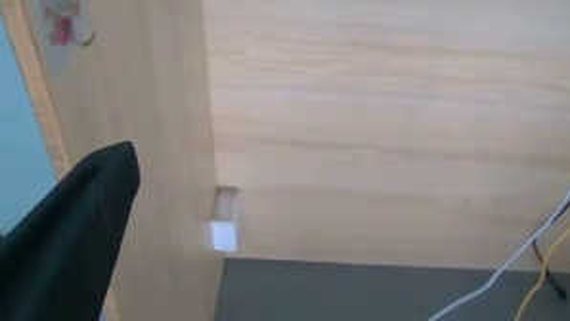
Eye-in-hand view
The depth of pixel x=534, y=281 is 122.0 centimetres.
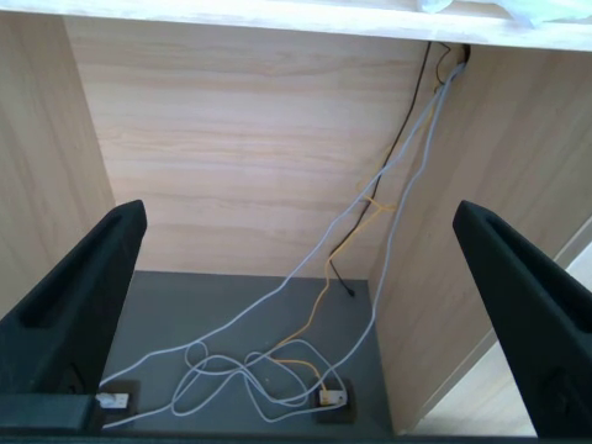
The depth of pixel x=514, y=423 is 90.4 centimetres.
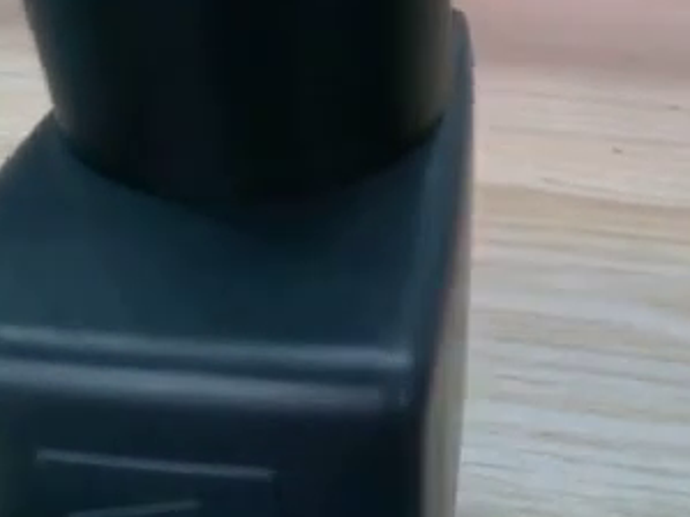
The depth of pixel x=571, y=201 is 22.0 centimetres.
